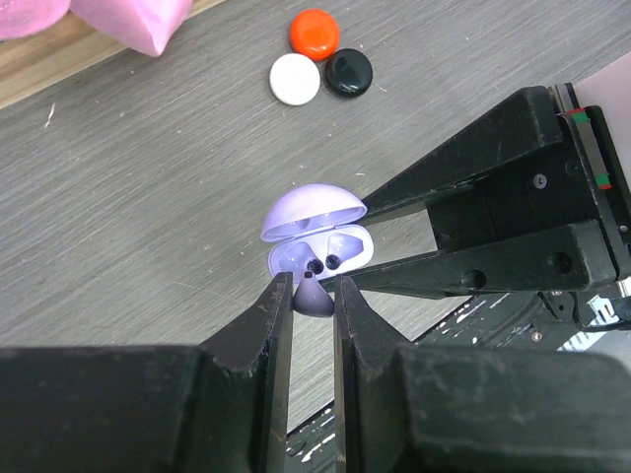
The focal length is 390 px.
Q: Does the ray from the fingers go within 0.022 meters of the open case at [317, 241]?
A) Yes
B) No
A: A)
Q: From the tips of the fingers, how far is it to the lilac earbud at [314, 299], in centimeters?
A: 0.8 centimeters
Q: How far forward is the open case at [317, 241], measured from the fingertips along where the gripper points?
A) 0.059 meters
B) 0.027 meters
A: B)
